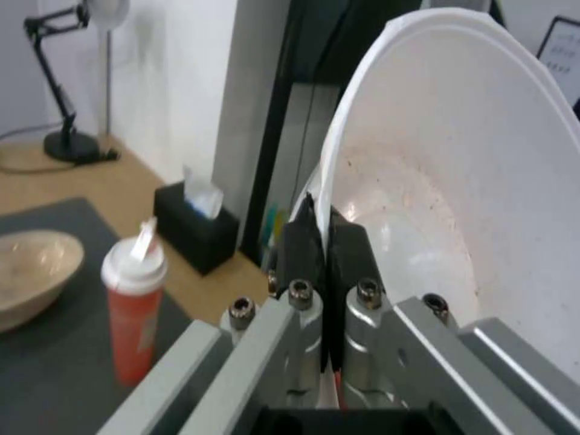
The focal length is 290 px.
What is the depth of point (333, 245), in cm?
11.1
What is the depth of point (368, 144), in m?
0.191
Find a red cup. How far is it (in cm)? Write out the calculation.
Location: (133, 281)
Endpoints: (117, 377), (136, 259)
Span in pixels = sqrt((136 - 117)**2 + (377 - 259)**2) = 120 px
Physical span ~ 19.3 cm
Depth = focal length * physical span / span in pixels = 290 * 19.3 / 120 = 46.6 cm
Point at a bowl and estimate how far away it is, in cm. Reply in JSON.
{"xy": [41, 260], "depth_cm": 58.1}
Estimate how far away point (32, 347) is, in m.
0.510
